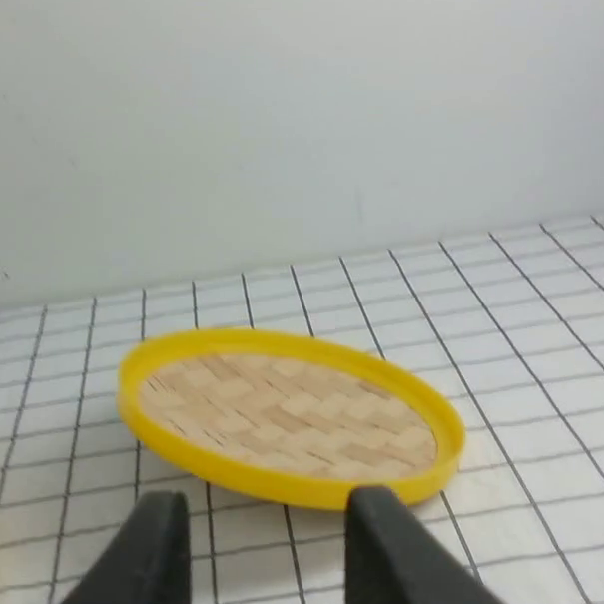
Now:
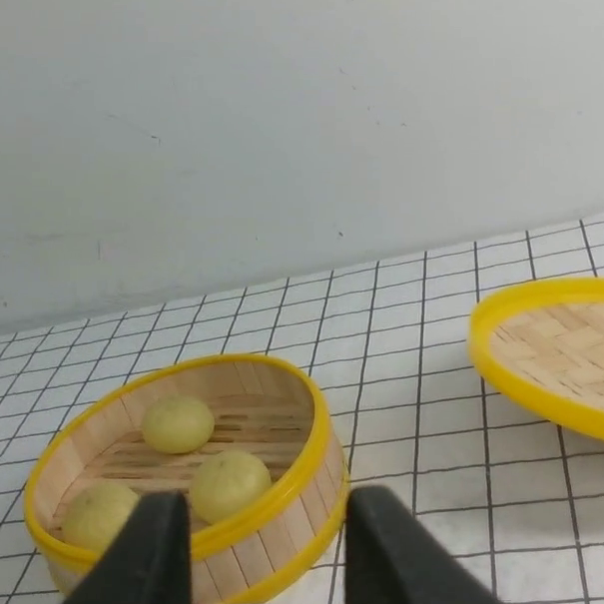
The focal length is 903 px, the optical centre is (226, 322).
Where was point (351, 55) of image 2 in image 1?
[17, 88]
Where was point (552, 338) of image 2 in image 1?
[204, 390]
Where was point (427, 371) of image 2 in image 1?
[85, 424]
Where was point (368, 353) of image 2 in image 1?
[25, 405]
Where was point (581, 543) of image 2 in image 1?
[219, 603]
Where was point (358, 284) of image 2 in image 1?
[23, 330]
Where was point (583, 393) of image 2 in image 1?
[227, 446]
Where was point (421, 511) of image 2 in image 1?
[63, 578]
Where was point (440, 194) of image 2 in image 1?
[110, 240]
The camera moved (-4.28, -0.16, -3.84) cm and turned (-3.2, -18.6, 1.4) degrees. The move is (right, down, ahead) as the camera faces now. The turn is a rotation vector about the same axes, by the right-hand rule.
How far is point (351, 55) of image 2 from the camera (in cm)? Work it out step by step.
Same point in image 1: (17, 88)
Lens distortion: small
Corrected for the turn = (17, 88) rotated by (3.2, 18.6, -1.4) degrees = (307, 40)
Disparity in x = 307 - 351 = -44 px
Pixels from centre = 307 - 226 = 81 px
Depth = (focal length · move right - pixels from centre · move ahead) / disparity = (903 · (-4.28) - 81 · (-3.84)) / (-44) = (-3864.84 - (-311.04)) / (-44) = -3553.8 / (-44) = 80.8 cm
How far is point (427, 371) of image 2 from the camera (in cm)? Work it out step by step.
Same point in image 1: (85, 424)
Lens distortion: small
Corrected for the turn = (85, 424) rotated by (3.2, 18.6, -1.4) degrees = (383, 373)
Disparity in x = 383 - 427 = -44 px
Pixels from centre = 383 - 226 = 157 px
Depth = (focal length · move right - pixels from centre · move ahead) / disparity = (903 · (-4.28) - 157 · (-3.84)) / (-44) = (-3864.84 - (-602.88)) / (-44) = -3261.96 / (-44) = 74.1 cm
